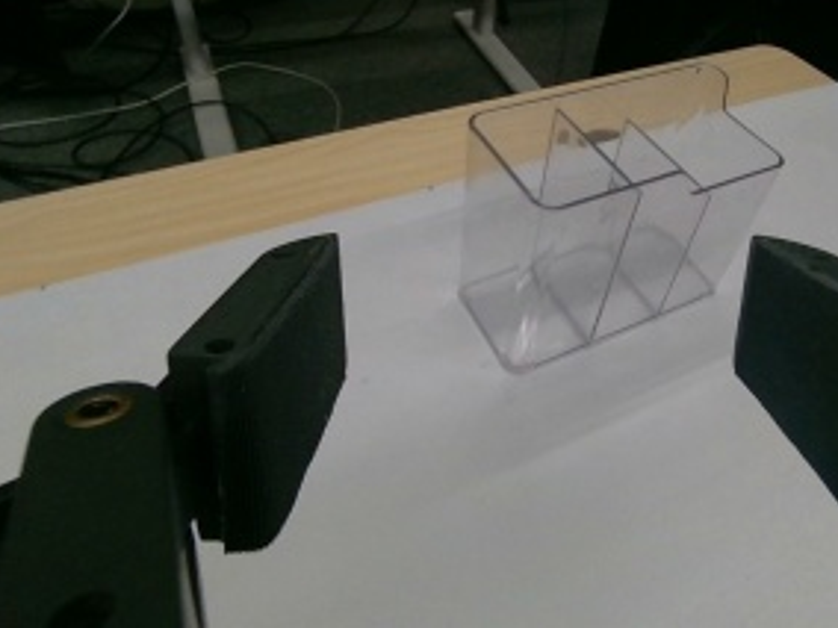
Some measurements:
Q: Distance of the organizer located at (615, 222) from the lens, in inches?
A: 9.5 inches or so.
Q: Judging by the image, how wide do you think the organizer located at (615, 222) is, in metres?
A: Somewhere near 0.145 metres.
